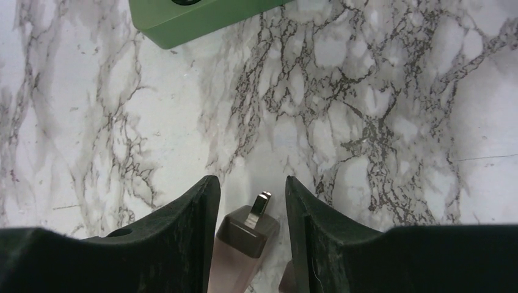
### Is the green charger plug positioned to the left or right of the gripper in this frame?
left

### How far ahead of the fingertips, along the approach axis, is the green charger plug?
approximately 0.098 m

